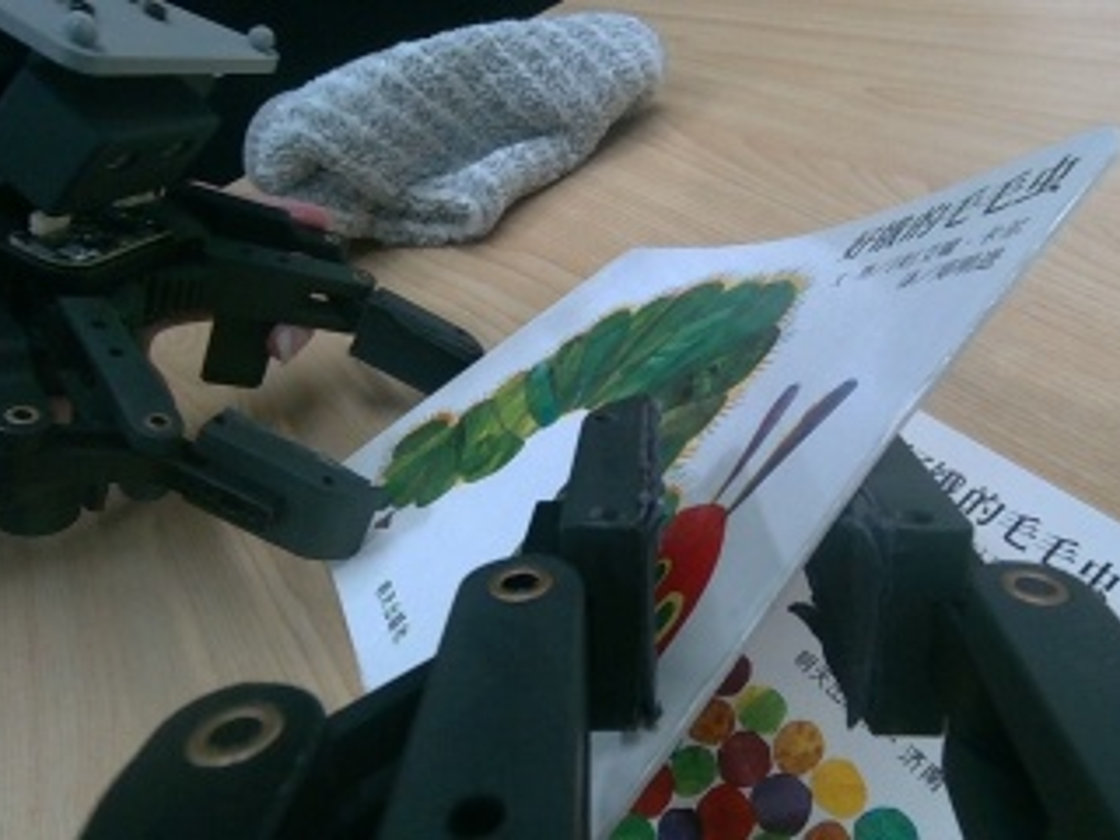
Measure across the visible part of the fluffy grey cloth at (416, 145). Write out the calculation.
Real span ≈ 17.5 cm
Endpoints: (261, 185), (655, 86)
Span in pixels = √((655 - 261)² + (185 - 86)²) = 406 px
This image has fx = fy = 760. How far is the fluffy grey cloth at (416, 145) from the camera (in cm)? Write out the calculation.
Depth = focal length · real span / span in pixels = 760 · 17.5 / 406 = 32.8 cm
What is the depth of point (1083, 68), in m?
0.298
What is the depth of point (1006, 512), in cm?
15.8
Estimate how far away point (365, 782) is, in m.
0.062
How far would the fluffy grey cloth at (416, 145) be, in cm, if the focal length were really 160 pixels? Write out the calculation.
Depth = focal length · real span / span in pixels = 160 · 17.5 / 406 = 6.9 cm
